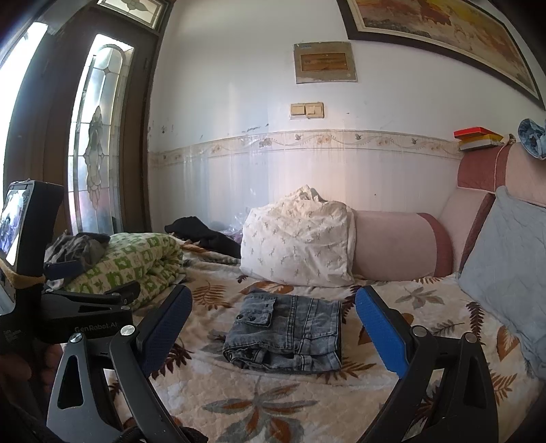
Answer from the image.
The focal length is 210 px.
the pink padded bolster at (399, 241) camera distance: 26.0 inches.
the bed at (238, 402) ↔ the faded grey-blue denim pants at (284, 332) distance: 6.3 inches.
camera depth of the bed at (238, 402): 9.3 inches.
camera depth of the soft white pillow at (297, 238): 26.7 inches.
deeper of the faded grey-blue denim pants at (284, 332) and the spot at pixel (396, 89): The spot at pixel (396, 89).
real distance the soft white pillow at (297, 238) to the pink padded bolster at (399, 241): 15.1 inches.
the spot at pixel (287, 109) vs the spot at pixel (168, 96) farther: The spot at pixel (168, 96).
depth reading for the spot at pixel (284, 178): 40.3 inches.
